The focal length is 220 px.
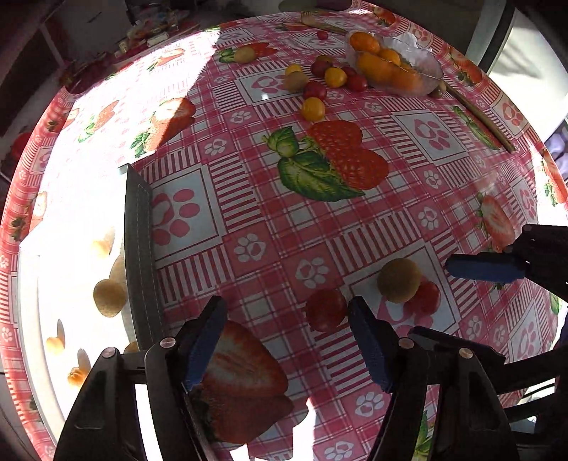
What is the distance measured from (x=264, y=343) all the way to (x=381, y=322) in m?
0.065

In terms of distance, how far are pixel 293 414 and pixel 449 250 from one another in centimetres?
15.1

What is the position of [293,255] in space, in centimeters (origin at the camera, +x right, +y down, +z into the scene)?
(0.4, 0.8, 12.9)

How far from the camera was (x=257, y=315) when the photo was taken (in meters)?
0.119

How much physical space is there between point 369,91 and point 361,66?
31 mm

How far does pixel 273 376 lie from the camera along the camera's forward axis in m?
0.107

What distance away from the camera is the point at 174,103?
0.607 feet

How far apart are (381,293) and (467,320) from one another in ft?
0.259

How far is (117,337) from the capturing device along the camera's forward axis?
108 millimetres

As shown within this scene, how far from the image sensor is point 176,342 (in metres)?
0.073

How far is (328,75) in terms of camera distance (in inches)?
6.76

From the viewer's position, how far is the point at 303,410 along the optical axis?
0.327ft

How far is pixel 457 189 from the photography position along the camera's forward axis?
144 mm

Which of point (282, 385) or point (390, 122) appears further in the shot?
point (390, 122)

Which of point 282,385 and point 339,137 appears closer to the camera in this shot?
point 282,385

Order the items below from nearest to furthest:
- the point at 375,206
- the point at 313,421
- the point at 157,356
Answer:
1. the point at 157,356
2. the point at 313,421
3. the point at 375,206

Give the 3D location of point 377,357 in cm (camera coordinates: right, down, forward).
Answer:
(3.6, 4.6, 7.2)

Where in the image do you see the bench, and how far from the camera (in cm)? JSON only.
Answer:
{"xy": [270, 227], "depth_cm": 13.5}
